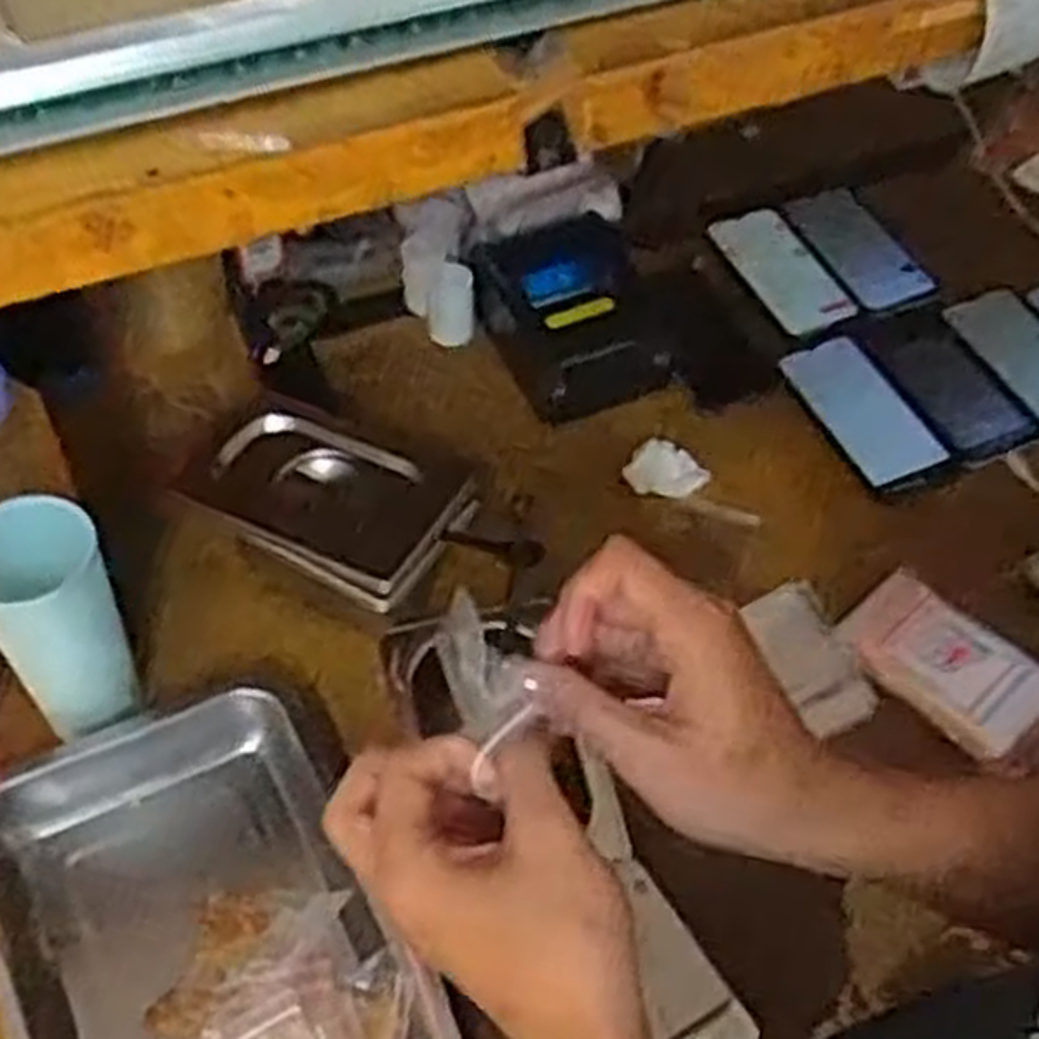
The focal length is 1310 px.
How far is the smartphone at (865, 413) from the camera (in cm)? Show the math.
Edges: (807, 348), (916, 478)
Real span across the line of sight ≈ 13.3 cm
Apparent span = sqrt((916 - 807)^2 + (478 - 348)^2) = 170 px
Depth = focal length * real span / apparent span = 1310 * 13.3 / 170 = 102.5 cm
